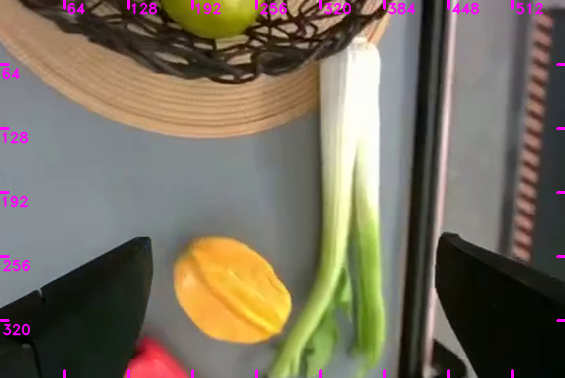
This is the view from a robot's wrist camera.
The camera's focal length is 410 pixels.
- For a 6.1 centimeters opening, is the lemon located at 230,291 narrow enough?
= no
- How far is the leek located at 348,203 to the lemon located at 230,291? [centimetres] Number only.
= 12.7
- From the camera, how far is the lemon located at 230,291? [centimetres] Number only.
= 31.1
